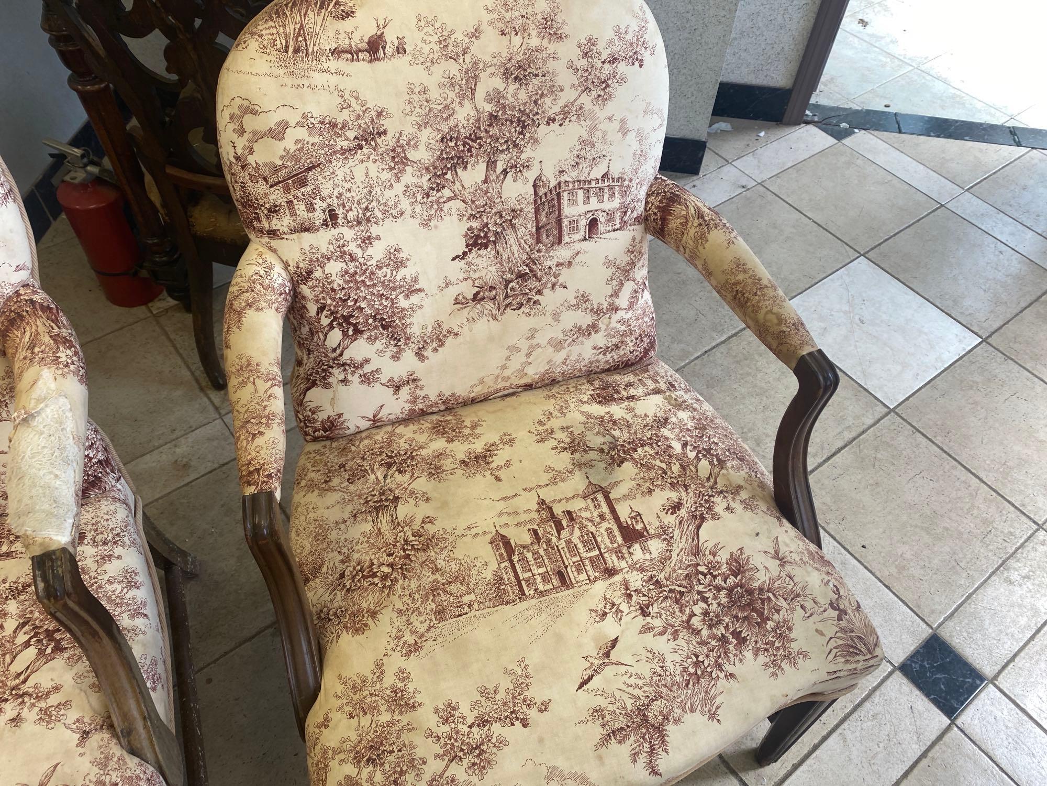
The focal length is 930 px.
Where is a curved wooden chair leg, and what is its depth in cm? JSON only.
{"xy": [195, 274], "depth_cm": 150.9}
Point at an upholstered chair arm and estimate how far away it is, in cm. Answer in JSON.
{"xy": [265, 457], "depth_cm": 87.8}
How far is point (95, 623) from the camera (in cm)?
83.2
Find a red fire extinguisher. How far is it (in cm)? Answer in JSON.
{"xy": [102, 227], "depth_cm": 161.6}
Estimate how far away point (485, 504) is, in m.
1.01
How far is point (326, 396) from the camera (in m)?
1.06
